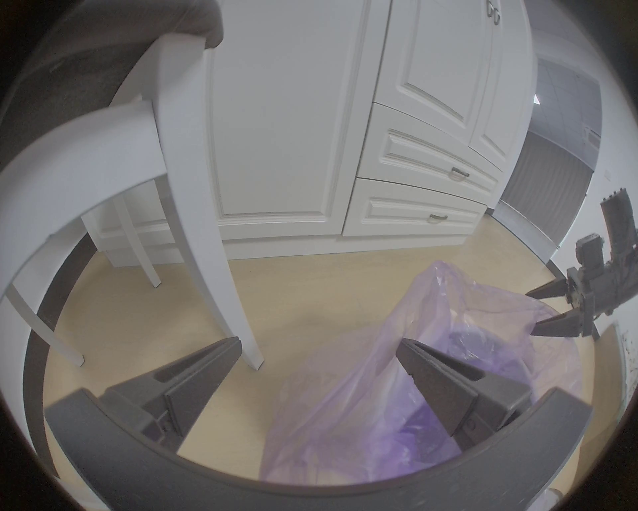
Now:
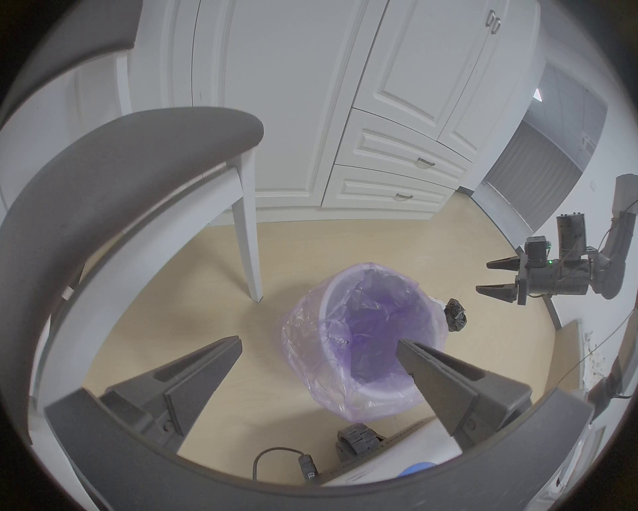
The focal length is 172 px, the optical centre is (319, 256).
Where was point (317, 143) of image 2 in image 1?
[333, 149]
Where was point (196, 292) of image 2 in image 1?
[176, 346]
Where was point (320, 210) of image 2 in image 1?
[341, 239]
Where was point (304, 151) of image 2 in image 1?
[317, 160]
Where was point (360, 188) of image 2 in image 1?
[389, 209]
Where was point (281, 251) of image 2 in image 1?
[291, 294]
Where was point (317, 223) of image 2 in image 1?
[338, 256]
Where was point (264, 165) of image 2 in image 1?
[266, 181]
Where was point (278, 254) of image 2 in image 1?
[288, 298]
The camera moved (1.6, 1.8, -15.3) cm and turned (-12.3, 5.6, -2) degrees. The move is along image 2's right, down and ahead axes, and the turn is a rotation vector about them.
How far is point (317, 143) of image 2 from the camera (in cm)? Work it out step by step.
Match in image 1: (333, 149)
Lens distortion: too large to triangulate
Depth ~ 44.6 cm
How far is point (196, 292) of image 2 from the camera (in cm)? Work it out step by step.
Match in image 1: (176, 346)
Lens distortion: too large to triangulate
Depth ~ 43.4 cm
